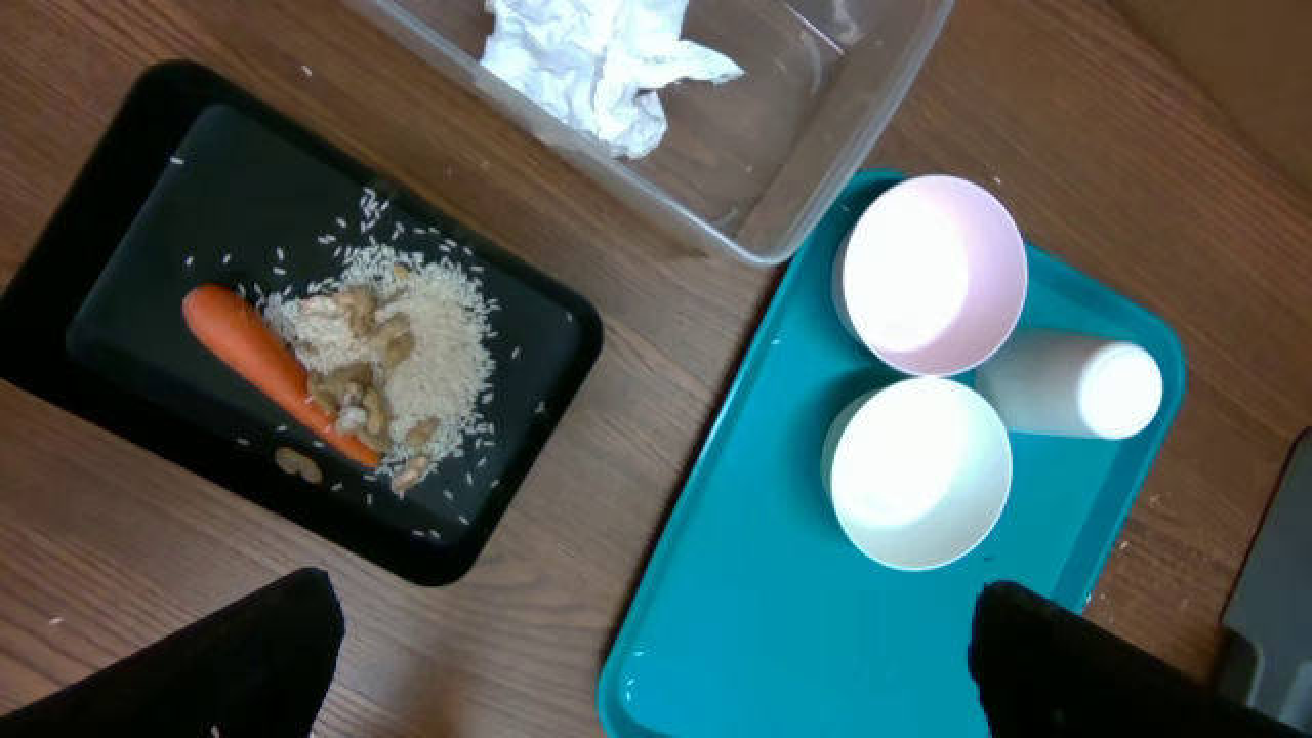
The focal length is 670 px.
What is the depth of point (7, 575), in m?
0.373
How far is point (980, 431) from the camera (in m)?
0.424
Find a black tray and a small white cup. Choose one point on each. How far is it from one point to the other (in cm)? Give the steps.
Black tray: pixel (156, 216), depth ≈ 36.7 cm
Small white cup: pixel (1069, 382), depth ≈ 38.8 cm
Gap across the image ≈ 52.9 cm
Depth gap = 38.8 - 36.7 = 2.1 cm
Total distance = √(gap across the image² + depth gap²) = √(52.9² + 2.1²) = 52.9 cm
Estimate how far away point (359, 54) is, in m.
0.380
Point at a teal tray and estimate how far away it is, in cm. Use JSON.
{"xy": [786, 638], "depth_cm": 45.1}
